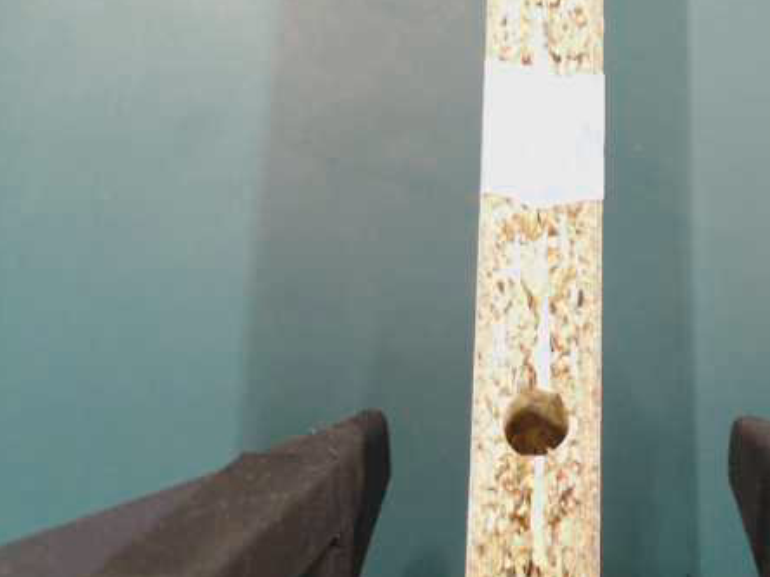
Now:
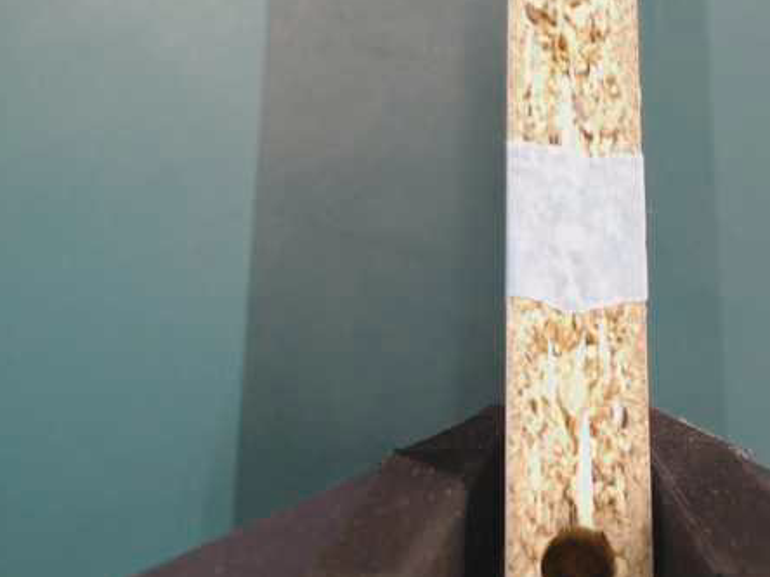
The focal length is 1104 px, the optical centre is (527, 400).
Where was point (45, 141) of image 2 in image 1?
[83, 90]
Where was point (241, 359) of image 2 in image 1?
[265, 286]
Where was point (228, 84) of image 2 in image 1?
[251, 38]
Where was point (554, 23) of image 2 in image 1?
out of view
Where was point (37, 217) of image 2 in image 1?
[75, 159]
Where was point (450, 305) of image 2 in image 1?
[458, 236]
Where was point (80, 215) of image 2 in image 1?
[115, 157]
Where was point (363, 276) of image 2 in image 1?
[378, 210]
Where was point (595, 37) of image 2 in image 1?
out of view
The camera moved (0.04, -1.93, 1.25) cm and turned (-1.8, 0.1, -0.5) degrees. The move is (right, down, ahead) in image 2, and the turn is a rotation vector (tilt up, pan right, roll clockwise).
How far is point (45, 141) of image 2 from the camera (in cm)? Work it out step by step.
In image 1: (83, 90)
Lens distortion: small
With the camera's turn undone = (83, 90) rotated by (1.8, -0.1, 0.5) degrees = (79, 48)
Parallax in y = 48 - 141 = -93 px
Pixels from centre = 48 - 400 = -352 px
Depth = (focal length * move down - pixels from centre * move ahead) / parallax = (1104 * (-1.93) - (-352) * 1.25) / (-93) = (-2130.72 - (-440)) / (-93) = -1690.72 / (-93) = 18.2 cm
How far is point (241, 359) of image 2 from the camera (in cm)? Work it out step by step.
In image 1: (265, 286)
Lens distortion: small
With the camera's turn undone = (265, 286) rotated by (1.8, -0.1, 0.5) degrees = (263, 248)
Parallax in y = 248 - 359 = -111 px
Pixels from centre = 248 - 400 = -152 px
Depth = (focal length * move down - pixels from centre * move ahead) / parallax = (1104 * (-1.93) - (-152) * 1.25) / (-111) = (-2130.72 - (-190)) / (-111) = -1940.72 / (-111) = 17.5 cm
